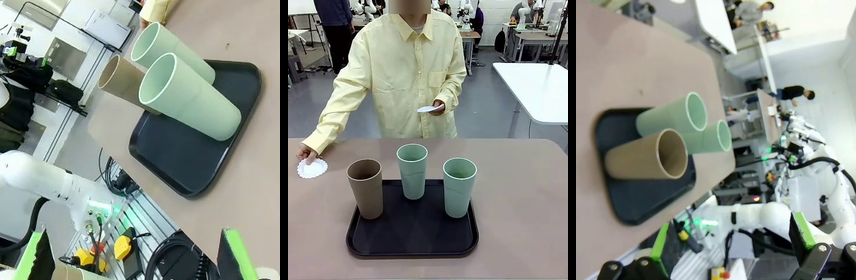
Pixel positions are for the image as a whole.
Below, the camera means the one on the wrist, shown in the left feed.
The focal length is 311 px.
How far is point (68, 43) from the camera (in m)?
4.10
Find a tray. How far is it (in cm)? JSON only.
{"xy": [194, 149], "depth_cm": 57.2}
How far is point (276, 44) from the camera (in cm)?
48.7
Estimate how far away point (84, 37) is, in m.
4.16
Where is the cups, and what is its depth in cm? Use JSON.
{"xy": [191, 98], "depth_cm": 43.6}
